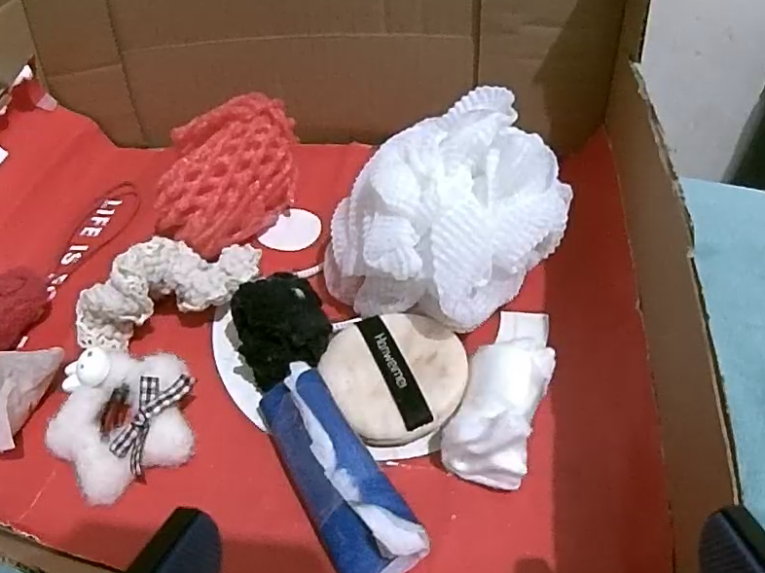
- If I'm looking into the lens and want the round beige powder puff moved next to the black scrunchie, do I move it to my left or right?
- right
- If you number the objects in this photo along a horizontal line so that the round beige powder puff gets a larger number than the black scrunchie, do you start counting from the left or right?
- left
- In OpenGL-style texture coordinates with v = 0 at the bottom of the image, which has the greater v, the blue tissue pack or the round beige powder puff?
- the round beige powder puff
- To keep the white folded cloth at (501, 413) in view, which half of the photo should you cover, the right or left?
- left
